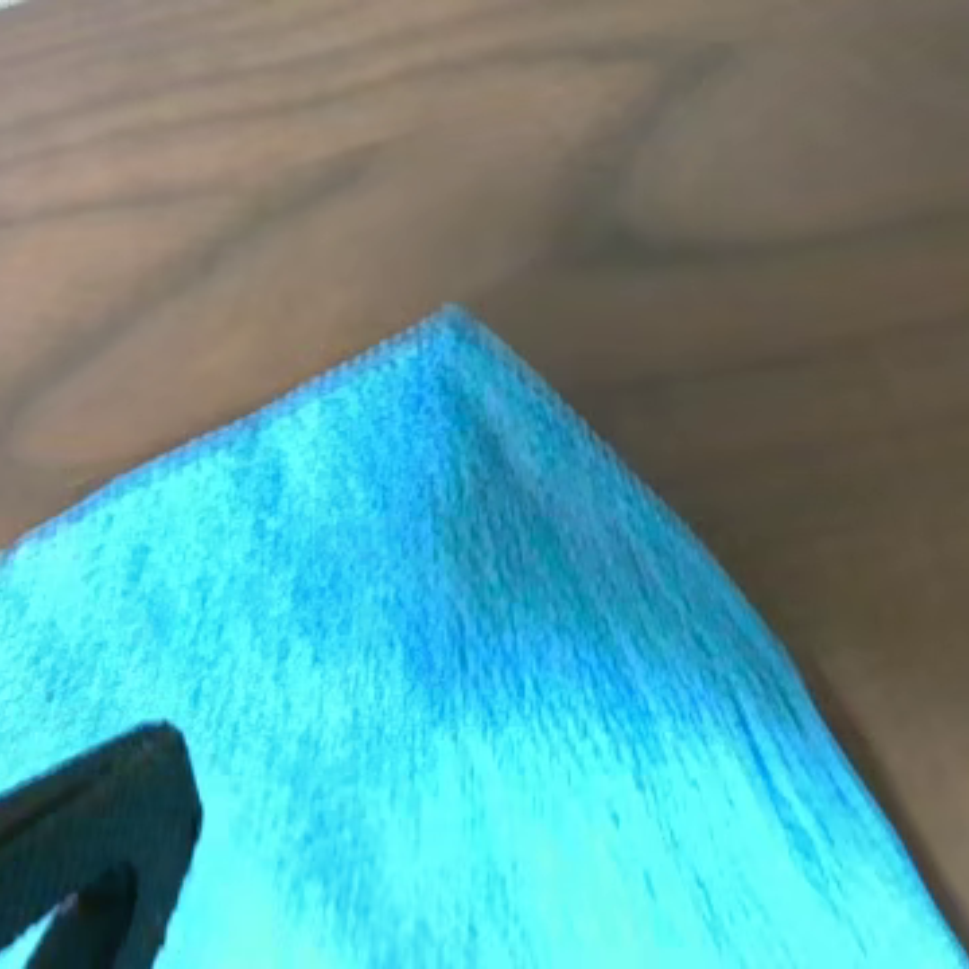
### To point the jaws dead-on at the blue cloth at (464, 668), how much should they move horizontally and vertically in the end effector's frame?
Left by 0.026 metres / down by 0.025 metres.

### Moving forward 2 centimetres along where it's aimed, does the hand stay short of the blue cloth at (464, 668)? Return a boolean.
True

